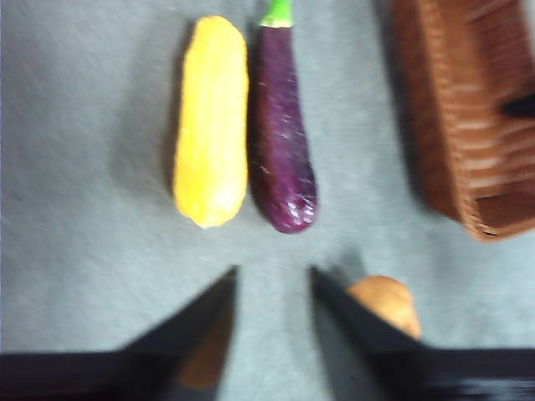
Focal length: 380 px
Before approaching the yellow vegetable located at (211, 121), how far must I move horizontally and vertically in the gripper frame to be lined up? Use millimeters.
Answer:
Left 35 mm / up 39 mm
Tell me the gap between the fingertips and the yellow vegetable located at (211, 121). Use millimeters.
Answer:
Approx. 113 mm
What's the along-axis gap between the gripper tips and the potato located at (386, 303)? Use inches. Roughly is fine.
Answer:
Approx. 4 in
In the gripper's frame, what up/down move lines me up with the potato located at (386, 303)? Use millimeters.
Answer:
Down 82 mm
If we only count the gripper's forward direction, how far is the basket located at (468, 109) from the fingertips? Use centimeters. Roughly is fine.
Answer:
Approx. 33 cm
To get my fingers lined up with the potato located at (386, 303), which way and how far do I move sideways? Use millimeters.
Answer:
Right 76 mm
